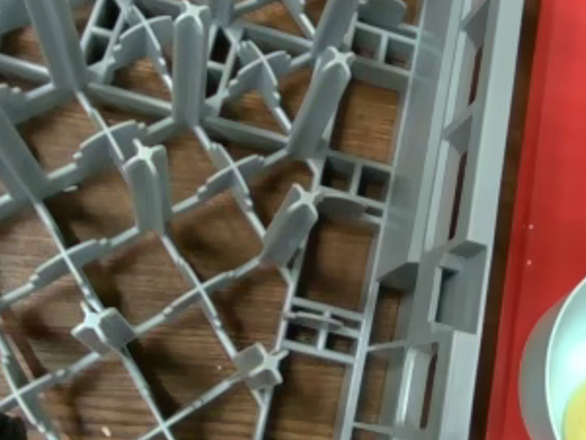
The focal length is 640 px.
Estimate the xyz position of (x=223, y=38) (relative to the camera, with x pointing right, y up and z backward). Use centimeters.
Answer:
(-3.2, 8.6, -30.4)

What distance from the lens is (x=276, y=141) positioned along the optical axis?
29.0 centimetres

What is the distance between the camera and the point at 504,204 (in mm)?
315

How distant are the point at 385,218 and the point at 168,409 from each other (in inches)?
4.93

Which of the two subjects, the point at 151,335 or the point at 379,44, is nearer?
the point at 151,335

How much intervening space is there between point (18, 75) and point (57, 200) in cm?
5.9

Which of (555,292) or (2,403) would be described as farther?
(555,292)

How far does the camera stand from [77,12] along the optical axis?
30.1 cm

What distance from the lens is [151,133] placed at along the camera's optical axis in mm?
281

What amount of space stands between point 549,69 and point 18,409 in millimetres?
308

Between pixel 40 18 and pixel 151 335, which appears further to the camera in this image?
pixel 151 335

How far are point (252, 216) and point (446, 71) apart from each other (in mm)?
104

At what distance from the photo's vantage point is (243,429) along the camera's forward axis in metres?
0.27

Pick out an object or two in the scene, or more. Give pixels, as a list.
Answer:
- grey dishwasher rack (200, 163)

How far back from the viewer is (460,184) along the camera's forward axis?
24.7cm

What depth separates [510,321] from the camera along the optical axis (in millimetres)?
299

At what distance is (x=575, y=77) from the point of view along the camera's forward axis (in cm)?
34.6

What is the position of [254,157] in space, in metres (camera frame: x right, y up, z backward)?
(-0.016, 0.027, -0.272)
